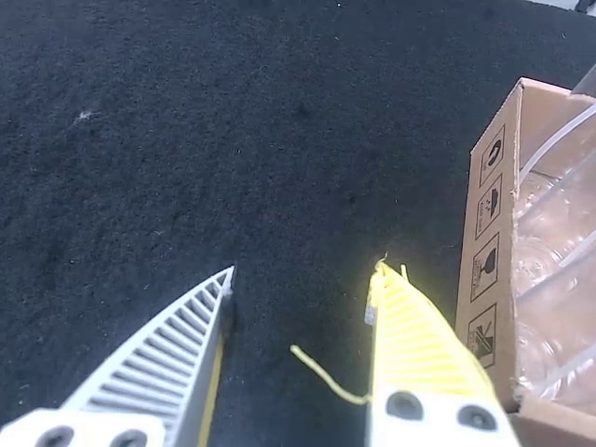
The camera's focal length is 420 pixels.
Prompt: Tell me if the spot at (85,223) is beyond 9 cm from the camera. (yes/no)
Response: yes

Prompt: Need the closer of the spot at (521,404) and the spot at (567,350) to the camera.
Response: spot at (521,404)

Prompt: camera to the box at pixel (488,242) distance pls
[cm] No need to be exact. Number only.
Response: 18

Prompt: What distance is the spot at (319,270) from the camera at? [cm] No need to be exact. Number only.
Response: 20

Prompt: Tell me which of the spot at (274,236) and the spot at (222,422) is more distant from the lens.
Response: spot at (274,236)

Prompt: Say the depth of the spot at (575,120). [cm] No need to be exact. Number only.
Response: 18

Prompt: Next, the distance between the box at pixel (488,242) and the spot at (222,422). [cm] No need to be exact. Number only.
Response: 13

